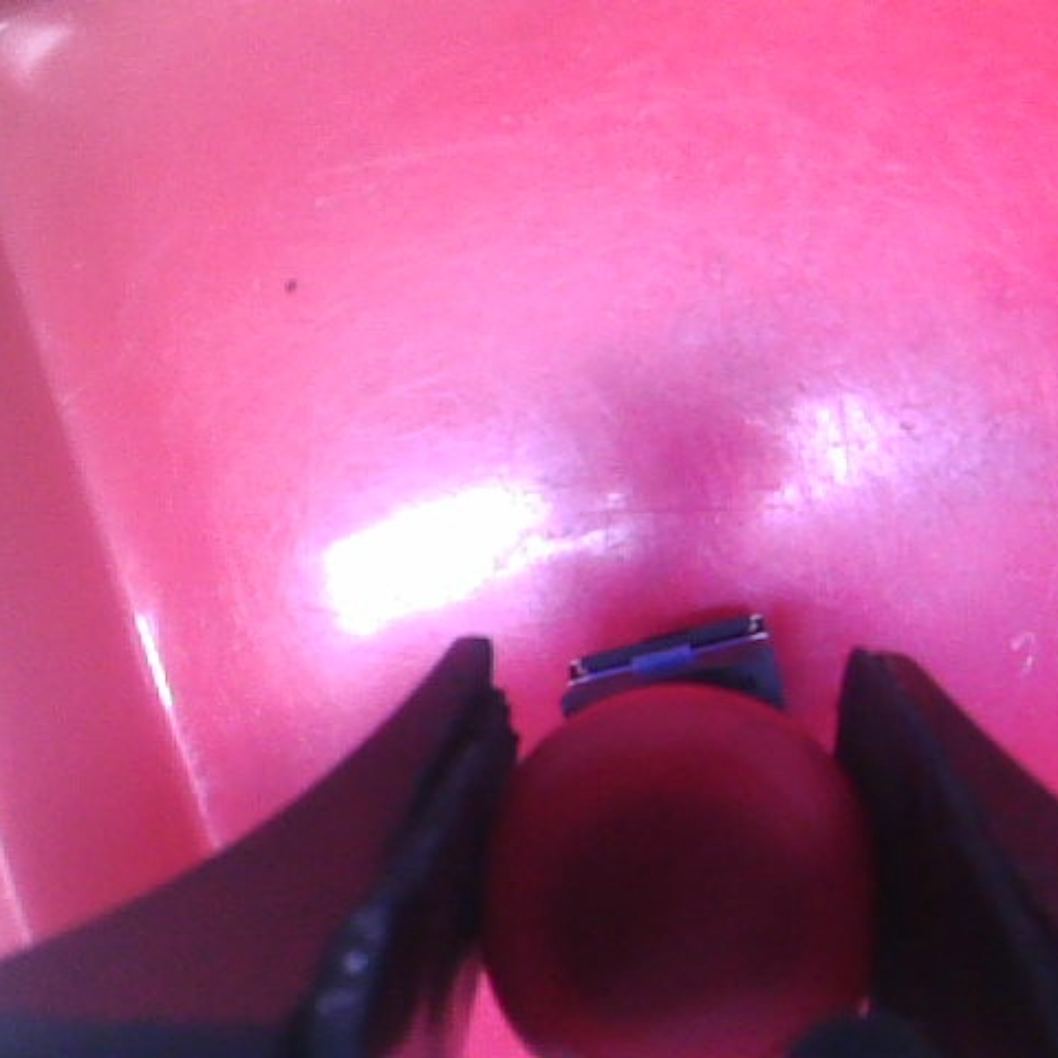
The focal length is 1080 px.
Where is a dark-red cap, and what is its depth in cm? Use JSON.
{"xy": [682, 880], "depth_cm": 9.9}
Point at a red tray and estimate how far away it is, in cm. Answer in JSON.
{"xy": [754, 265], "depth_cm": 17.5}
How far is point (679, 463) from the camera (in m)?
0.175
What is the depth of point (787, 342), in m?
0.175
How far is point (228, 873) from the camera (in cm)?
7.4
